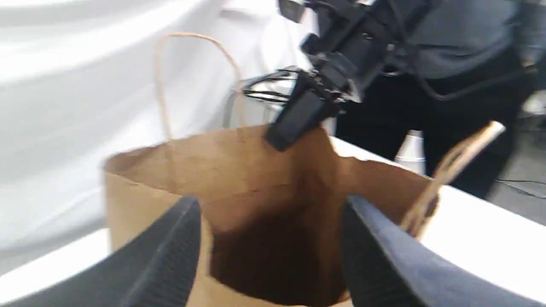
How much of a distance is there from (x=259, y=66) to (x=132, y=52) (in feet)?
2.094

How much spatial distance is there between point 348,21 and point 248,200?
0.185 meters

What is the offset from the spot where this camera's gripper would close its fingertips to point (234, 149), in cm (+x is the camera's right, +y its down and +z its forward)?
(-3.2, -1.4, 21.7)

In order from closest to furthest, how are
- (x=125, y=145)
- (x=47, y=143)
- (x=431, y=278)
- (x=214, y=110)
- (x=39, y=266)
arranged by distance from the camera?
(x=431, y=278)
(x=39, y=266)
(x=47, y=143)
(x=125, y=145)
(x=214, y=110)

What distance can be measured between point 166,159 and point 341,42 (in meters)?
0.178

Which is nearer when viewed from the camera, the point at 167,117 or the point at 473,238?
the point at 473,238

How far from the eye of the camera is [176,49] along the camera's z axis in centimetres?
116.9

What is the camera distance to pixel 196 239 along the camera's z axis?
10.9 cm

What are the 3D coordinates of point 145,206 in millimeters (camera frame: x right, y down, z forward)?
(-78, 48, 245)

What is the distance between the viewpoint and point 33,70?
850 millimetres

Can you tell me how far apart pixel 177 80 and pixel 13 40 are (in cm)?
49.8

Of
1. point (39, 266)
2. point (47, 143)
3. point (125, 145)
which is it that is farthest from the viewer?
point (125, 145)

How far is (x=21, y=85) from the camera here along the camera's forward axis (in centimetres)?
84.5

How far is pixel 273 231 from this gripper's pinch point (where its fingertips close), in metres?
0.282

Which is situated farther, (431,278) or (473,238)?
(473,238)

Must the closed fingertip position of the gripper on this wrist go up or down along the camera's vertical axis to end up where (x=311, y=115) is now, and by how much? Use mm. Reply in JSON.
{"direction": "up", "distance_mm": 43}

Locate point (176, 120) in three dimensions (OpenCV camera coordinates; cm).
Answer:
(-31.4, -3.8, 131.2)

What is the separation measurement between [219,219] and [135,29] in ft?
2.596

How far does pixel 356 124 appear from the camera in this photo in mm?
962

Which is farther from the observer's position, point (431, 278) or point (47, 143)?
point (47, 143)

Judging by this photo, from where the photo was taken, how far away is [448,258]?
59.4 centimetres

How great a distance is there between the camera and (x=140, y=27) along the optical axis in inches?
39.85

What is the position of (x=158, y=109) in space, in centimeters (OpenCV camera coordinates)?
(-34.9, -6.9, 122.0)

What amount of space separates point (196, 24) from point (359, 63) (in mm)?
930

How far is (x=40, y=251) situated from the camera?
1.095 metres

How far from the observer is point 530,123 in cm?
283.8

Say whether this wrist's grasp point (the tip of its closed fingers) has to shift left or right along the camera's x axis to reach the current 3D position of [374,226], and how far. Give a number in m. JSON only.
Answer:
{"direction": "right", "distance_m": 0.024}
